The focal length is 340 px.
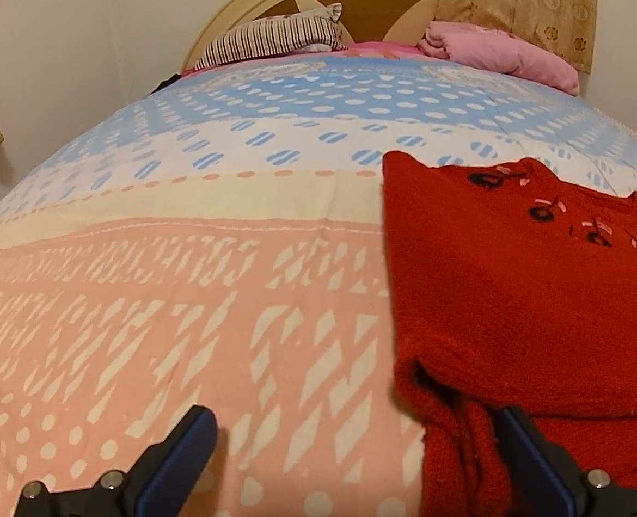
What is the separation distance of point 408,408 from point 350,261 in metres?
0.087

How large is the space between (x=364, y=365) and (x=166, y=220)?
0.588ft

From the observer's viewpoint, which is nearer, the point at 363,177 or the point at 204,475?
the point at 204,475

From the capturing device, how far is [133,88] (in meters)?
1.652

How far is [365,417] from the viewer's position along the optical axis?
0.111 metres

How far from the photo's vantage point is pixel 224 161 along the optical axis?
0.292 meters

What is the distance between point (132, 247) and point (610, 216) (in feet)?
1.222

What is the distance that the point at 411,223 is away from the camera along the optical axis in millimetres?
156

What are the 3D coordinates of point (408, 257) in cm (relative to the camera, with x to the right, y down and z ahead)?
(3.9, -0.1, 14.1)

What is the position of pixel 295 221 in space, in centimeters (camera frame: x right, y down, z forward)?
(-1.4, -2.4, 21.1)

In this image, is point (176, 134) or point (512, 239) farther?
point (176, 134)

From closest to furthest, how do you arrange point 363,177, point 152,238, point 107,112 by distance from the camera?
1. point 152,238
2. point 363,177
3. point 107,112

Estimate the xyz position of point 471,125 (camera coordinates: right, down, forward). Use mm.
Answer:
(183, -174, 366)

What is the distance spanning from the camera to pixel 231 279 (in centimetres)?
17.5

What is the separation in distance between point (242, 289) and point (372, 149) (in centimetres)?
18.5

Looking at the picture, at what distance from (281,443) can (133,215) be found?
220 mm

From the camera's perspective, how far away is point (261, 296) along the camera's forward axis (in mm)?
163

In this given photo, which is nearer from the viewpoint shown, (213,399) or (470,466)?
(470,466)

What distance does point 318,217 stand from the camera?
21.2 cm

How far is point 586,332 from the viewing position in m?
0.102

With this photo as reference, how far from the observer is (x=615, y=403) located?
0.255 ft

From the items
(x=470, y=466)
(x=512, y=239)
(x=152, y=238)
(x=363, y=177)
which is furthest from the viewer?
(x=363, y=177)

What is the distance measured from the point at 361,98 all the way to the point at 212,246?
14.59 inches
